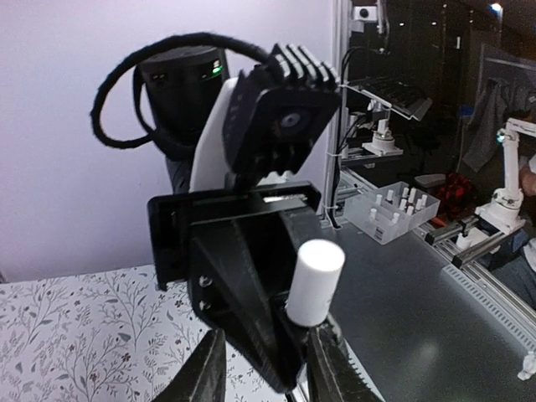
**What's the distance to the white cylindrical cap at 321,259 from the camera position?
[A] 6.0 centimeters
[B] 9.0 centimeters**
B

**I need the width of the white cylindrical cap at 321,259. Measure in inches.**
0.6 inches

